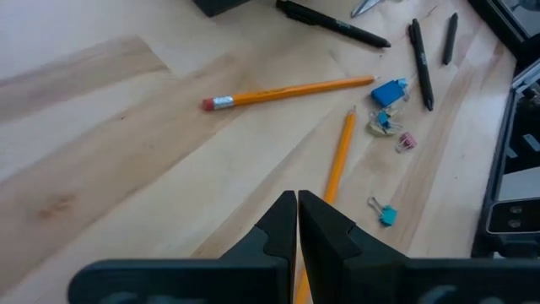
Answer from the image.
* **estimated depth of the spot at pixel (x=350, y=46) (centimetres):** 28.3
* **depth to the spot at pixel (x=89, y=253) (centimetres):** 12.9
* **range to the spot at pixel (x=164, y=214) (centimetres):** 14.9
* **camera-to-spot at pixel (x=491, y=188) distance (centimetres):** 30.4
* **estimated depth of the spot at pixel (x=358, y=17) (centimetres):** 31.1
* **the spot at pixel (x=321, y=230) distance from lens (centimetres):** 7.2
